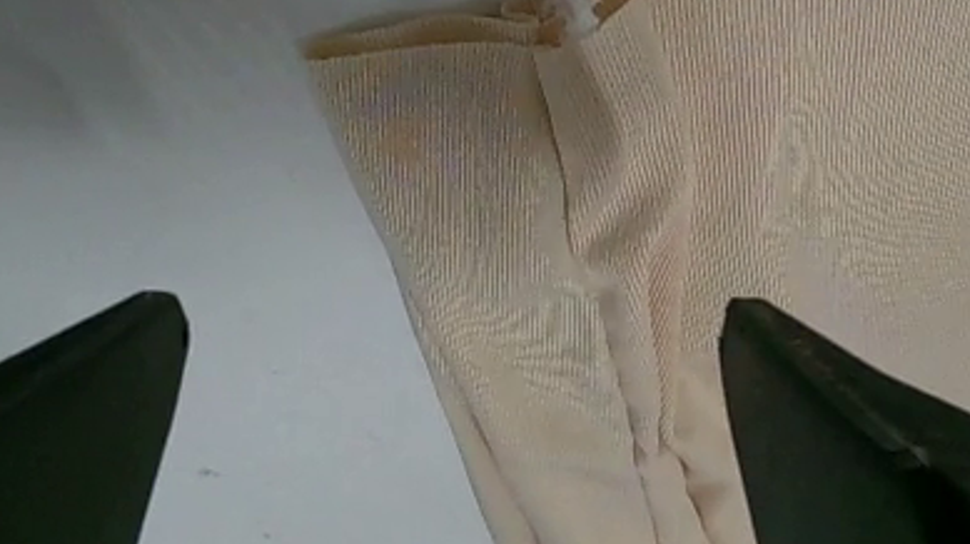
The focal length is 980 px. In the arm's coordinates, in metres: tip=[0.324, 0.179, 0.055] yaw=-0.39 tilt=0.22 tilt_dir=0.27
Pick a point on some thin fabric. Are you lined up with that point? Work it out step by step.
Thin fabric: pixel (968, 121)
Going straight down, the gripper lands at: (412, 132)
Error right in the image ≈ 0.114 m
Error up in the image ≈ -0.010 m
Image right, in the arm's axes = (cos(yaw), sin(yaw)) = (cos(-0.39), sin(-0.39)) = (0.925, -0.380)
Image up, in the arm's axes = (-sin(yaw), cos(yaw)) = (0.380, 0.925)
Move = error right × image right + error up × image up = 0.114 × (0.925, -0.380) + (-0.010) × (0.380, 0.925) = (0.102, -0.053) m
Target = tip + move = (0.324, 0.179) + (0.102, -0.053) = (0.426, 0.126) m
Length of the move = √(0.102² + (-0.053)²) = 0.115 m
Lined up (within 0.02 m)? 0.115 ≥ 0.02, so no
